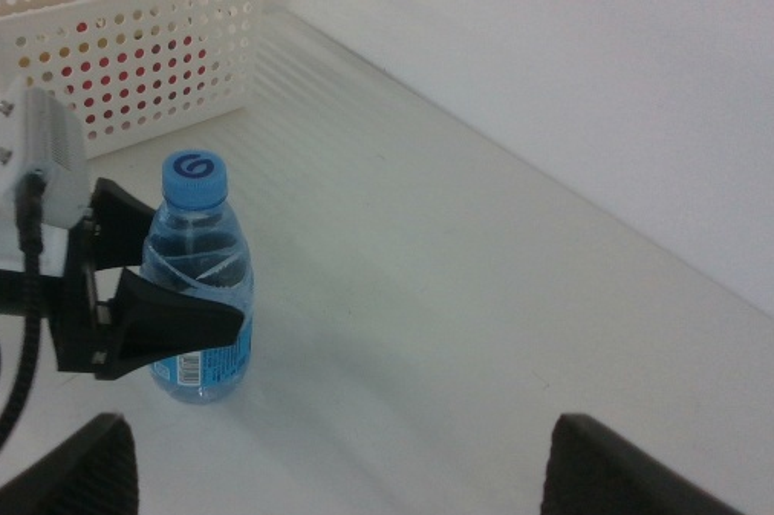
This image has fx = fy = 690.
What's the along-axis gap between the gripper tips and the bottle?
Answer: 0.230 m.
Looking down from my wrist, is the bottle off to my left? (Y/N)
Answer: Y.
